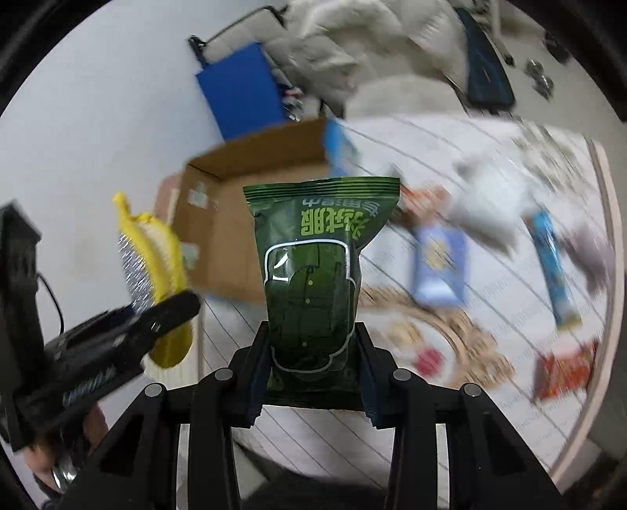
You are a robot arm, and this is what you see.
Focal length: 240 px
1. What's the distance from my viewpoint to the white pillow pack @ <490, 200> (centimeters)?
27.8
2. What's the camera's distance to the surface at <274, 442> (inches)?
16.5
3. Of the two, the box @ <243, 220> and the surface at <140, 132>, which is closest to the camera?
box @ <243, 220>
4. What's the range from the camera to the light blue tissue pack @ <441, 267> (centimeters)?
28.9
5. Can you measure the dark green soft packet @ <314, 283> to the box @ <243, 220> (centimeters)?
42.0
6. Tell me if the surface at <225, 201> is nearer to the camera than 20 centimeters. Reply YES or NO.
NO.
